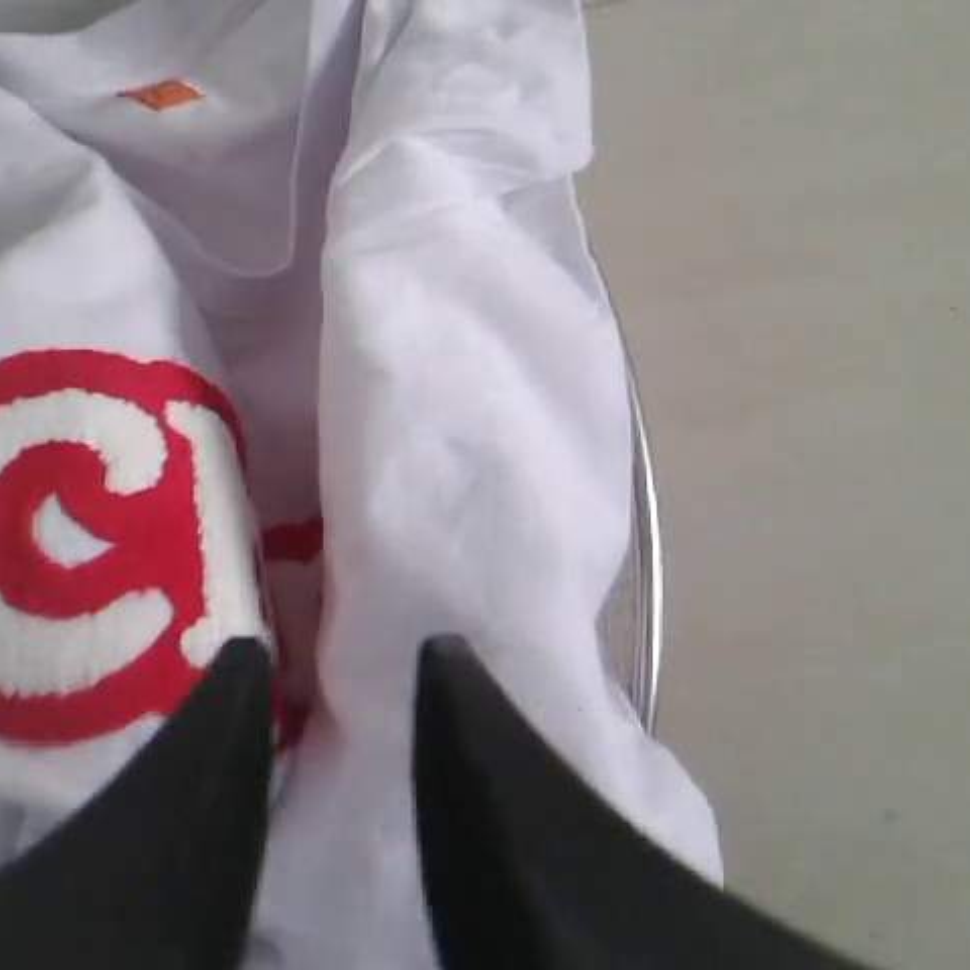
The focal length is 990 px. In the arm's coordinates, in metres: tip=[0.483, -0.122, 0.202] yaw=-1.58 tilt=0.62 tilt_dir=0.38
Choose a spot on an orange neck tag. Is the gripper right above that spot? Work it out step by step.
Orange neck tag: pixel (160, 95)
Going straight down, the gripper lands at: (499, 682)
Offset right in the image: about -0.100 m
Offset up in the image: about 0.180 m
Image right, in the arm's axes = (cos(yaw), sin(yaw)) = (cos(-1.58), sin(-1.58)) = (-0.009, -1.000)
Image up, in the arm's axes = (-sin(yaw), cos(yaw)) = (1.000, -0.009)
Move = offset right * image right + offset up * image up = -0.100 * (-0.009, -1.000) + 0.180 * (1.000, -0.009) = (0.181, 0.098) m
Target = tip + move = (0.483, -0.122) + (0.181, 0.098) = (0.664, -0.024) m
Length of the move = sqrt(0.181^2 + 0.098^2) = 0.206 m
Lined up (within 0.02 m)? 0.206 >= 0.02, so no
